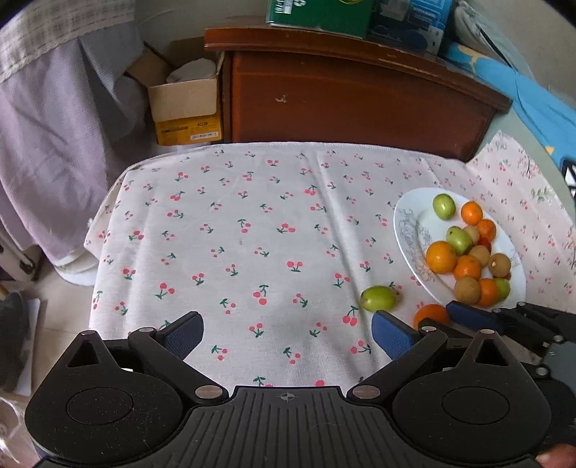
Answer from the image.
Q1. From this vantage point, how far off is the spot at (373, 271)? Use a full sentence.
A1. Relative to the camera, the spot at (373, 271) sits at a depth of 24.9 cm.

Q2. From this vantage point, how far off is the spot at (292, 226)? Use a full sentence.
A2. Relative to the camera, the spot at (292, 226) sits at a depth of 27.5 cm.

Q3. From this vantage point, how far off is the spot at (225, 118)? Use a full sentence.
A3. Relative to the camera, the spot at (225, 118) sits at a depth of 33.1 cm.

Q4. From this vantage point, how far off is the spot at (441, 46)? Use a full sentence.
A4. Relative to the camera, the spot at (441, 46) sits at a depth of 42.8 cm.

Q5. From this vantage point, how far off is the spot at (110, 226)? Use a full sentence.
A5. Relative to the camera, the spot at (110, 226) sits at a depth of 24.8 cm.

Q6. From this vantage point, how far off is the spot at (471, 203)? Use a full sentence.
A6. Relative to the camera, the spot at (471, 203) sits at a depth of 29.5 cm.

